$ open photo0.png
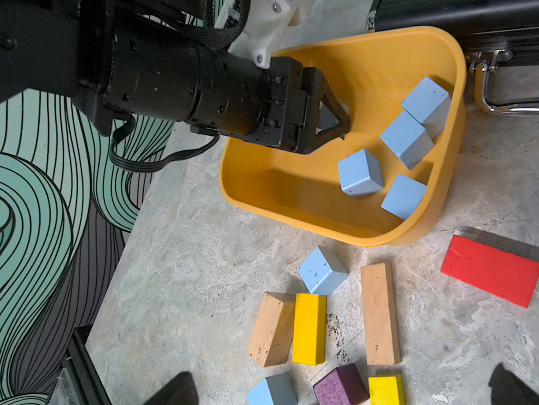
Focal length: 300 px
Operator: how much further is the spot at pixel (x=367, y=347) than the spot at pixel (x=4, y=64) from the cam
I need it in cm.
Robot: 6.0 centimeters.
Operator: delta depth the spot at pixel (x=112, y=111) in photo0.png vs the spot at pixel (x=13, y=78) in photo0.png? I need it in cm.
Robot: 3.6 centimeters.
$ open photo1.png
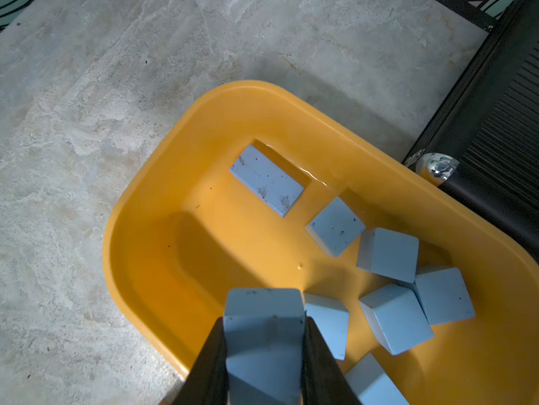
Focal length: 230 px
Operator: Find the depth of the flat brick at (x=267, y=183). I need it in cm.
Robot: 18.5 centimeters.
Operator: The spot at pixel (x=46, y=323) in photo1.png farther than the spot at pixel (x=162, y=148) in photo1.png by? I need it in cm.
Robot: 2.9 centimeters.
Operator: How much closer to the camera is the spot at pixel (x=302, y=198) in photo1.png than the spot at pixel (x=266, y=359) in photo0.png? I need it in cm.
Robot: 8.6 centimeters.
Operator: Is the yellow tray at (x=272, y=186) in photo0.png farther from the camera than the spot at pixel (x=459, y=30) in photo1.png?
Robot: Yep.
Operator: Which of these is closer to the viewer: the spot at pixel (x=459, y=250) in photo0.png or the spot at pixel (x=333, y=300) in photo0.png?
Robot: The spot at pixel (x=459, y=250) in photo0.png.
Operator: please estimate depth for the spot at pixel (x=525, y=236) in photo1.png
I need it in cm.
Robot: 13.3 centimeters.
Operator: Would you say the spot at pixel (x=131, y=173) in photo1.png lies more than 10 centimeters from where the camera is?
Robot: Yep.
